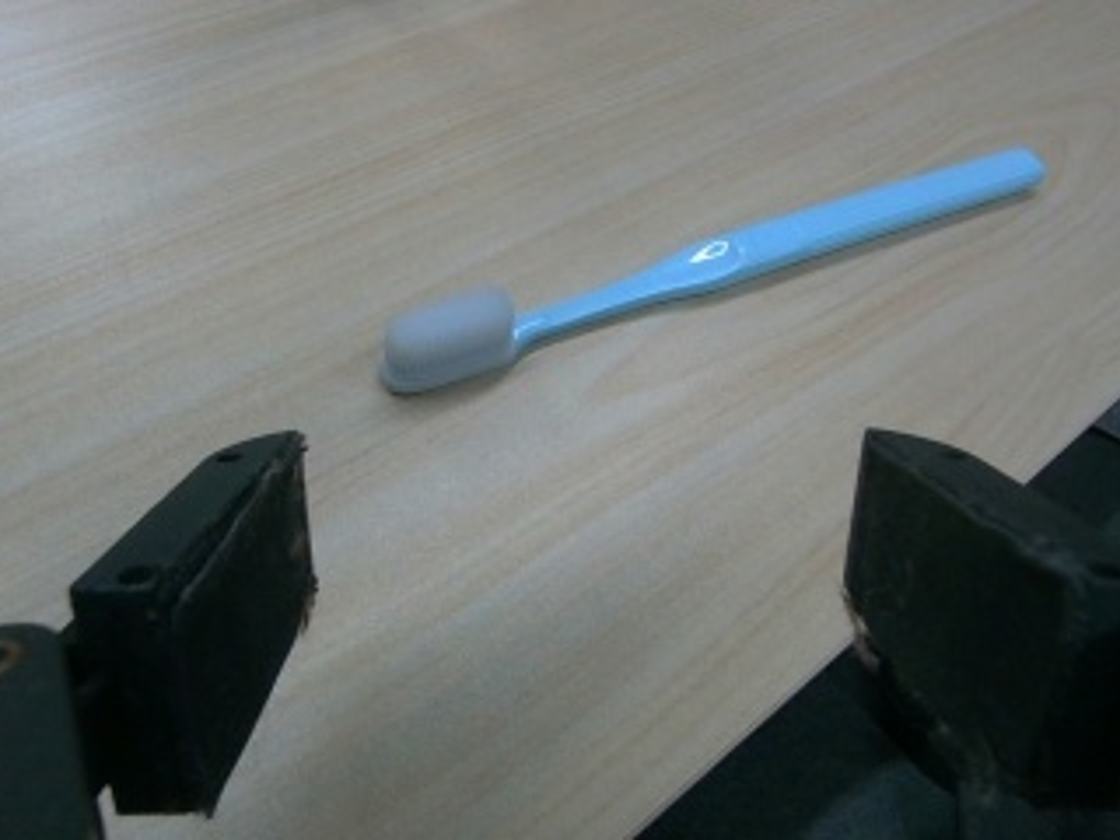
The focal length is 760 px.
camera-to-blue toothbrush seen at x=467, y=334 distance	152mm
